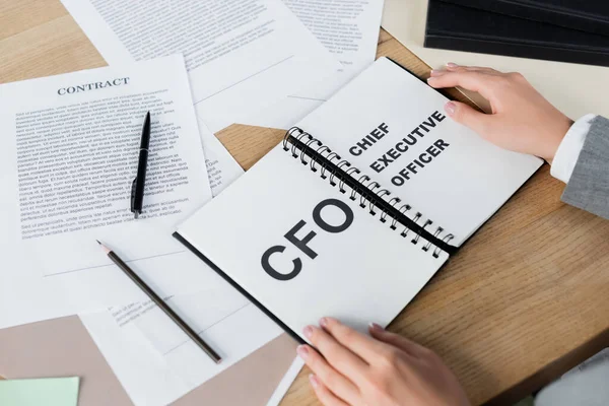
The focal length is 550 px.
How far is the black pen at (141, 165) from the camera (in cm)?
67.6
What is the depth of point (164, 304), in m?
0.59
